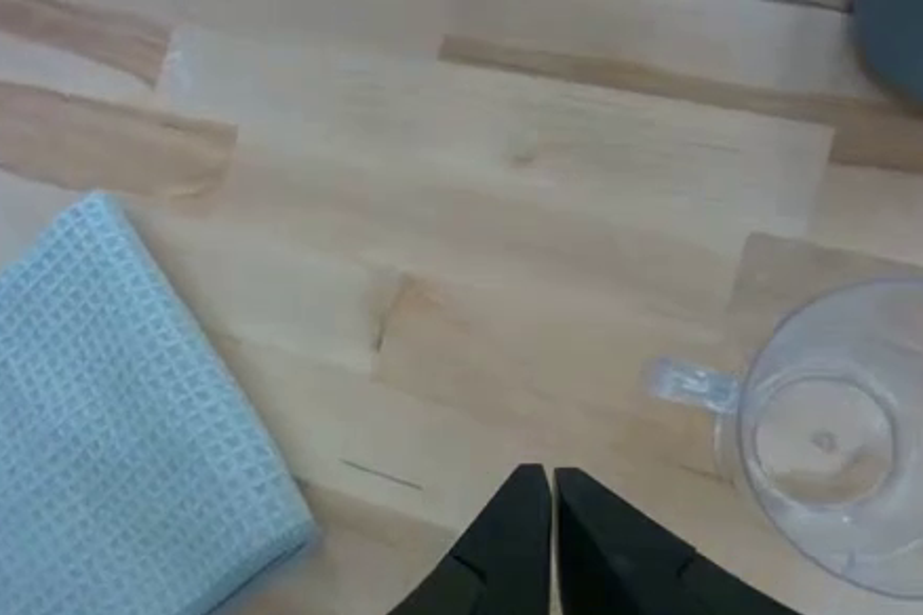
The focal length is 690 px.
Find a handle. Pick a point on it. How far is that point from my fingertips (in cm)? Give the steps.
Where the fingertips would meet: at (566, 492), depth ≈ 10.9 cm
Handle: at (683, 382), depth ≈ 24.2 cm
Ahead = object depth - fingertip depth = 24.2 - 10.9 = 13.3 cm
Right of the fingertips ≈ 5.4 cm
Down from the fingertips ≈ -1.6 cm
Straight-line distance = √(ahead² + right² + down²) = √(13.3² + 5.4² + (-1.6)²) = 14.4 cm
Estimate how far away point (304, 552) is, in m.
0.257
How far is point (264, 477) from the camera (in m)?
0.249
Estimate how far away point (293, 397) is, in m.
0.272
